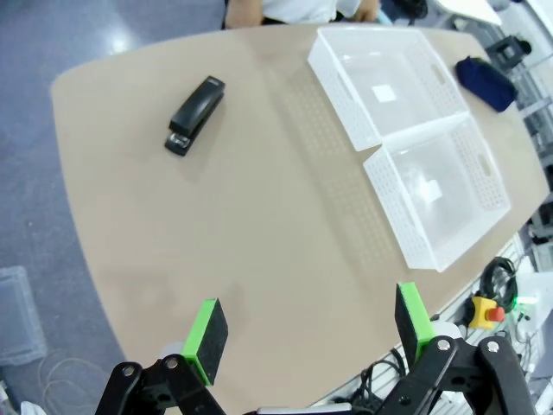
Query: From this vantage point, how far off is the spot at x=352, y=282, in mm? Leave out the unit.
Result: 453
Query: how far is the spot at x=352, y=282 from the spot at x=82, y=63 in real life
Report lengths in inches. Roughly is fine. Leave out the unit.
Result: 64
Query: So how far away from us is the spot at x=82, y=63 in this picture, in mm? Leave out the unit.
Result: 1271
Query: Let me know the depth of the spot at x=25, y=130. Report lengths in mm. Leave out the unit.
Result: 1113
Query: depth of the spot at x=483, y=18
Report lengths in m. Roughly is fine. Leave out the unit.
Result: 0.92
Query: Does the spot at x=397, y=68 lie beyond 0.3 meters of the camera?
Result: Yes.
